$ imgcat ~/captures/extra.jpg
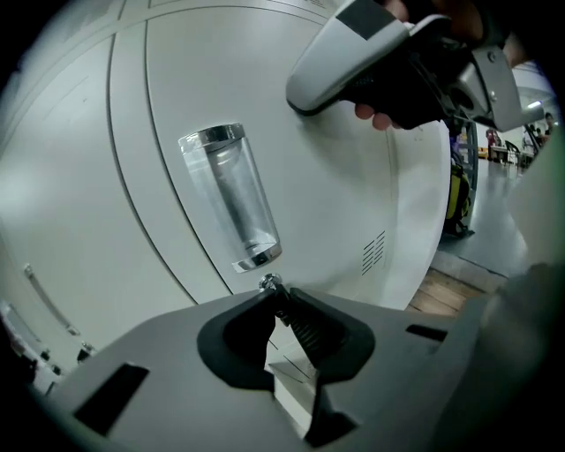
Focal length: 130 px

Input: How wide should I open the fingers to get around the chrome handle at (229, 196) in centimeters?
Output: 4cm
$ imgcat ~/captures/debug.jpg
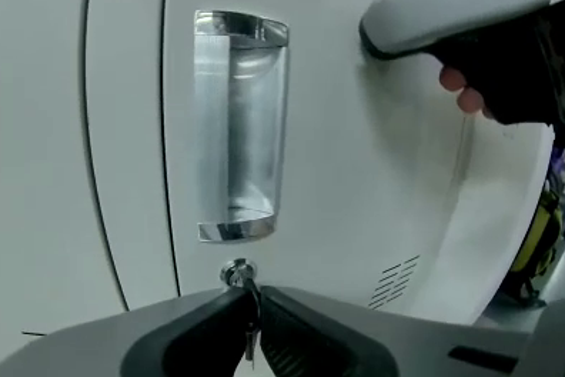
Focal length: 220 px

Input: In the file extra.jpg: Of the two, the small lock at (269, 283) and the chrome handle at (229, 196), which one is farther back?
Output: The small lock
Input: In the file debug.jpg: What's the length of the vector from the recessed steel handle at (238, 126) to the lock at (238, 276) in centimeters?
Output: 9cm
